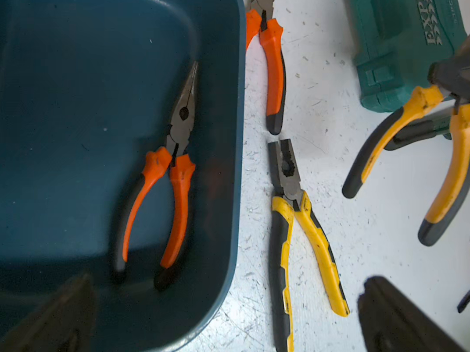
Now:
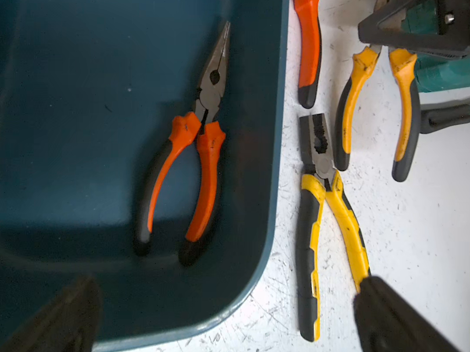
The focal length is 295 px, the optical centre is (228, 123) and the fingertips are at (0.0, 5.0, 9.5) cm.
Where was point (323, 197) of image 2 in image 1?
[292, 217]
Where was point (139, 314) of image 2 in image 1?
[117, 338]
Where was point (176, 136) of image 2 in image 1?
[148, 170]
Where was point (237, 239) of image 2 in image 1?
[207, 262]
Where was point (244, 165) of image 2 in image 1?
[214, 193]
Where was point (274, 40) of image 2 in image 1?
[234, 81]
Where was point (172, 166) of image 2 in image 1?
[145, 198]
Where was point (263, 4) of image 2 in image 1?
[225, 45]
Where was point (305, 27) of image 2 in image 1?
[270, 60]
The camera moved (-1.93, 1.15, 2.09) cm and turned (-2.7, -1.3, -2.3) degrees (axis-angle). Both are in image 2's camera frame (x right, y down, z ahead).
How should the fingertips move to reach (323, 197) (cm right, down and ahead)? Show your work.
Match in image 1: (292, 217)
Lens distortion: small
Corrected for the turn = (292, 217) rotated by (2.7, 1.3, 2.3) degrees = (295, 205)
Shift in x = 295 − 323 = -28 px
Pixels from centre = 295 − 228 = 67 px
Depth = (focal length × move right − pixels from centre × move ahead) ÷ shift = (295 × (-1.93) − 67 × 2.09) ÷ (-28) = (-569.35 − 140.03) ÷ (-28) = -709.38 ÷ (-28) = 25.3 cm
Right of the camera ≈ 8.1 cm
Down from the camera ≈ 6.0 cm
Offset = (right, down, depth) − fingertips = (8.1, 6.0, 25.3) − (0.0, 5.0, 9.5) = (8.1, 1.0, 15.8) cm
Between the fingers? no
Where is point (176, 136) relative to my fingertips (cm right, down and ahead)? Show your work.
Match in image 1: (148, 170)
Lens distortion: small
Corrected for the turn = (148, 170) rotated by (2.7, 1.3, 2.3) degrees = (154, 153)
Shift in x = 154 − 176 = -22 px
Pixels from centre = 154 − 228 = -74 px
Depth = (focal length × move right − pixels from centre × move ahead) ÷ shift = (295 × (-1.93) − (-74) × 2.09) ÷ (-22) = (-569.35 − (-154.66)) ÷ (-22) = -414.69 ÷ (-22) = 18.8 cm
Right of the camera ≈ -3.4 cm
Down from the camera ≈ 0.7 cm
Offset = (right, down, depth) − fingertips = (-3.4, 0.7, 18.8) − (0.0, 5.0, 9.5) = (-3.4, -4.3, 9.3) cm
Between the fingers? no
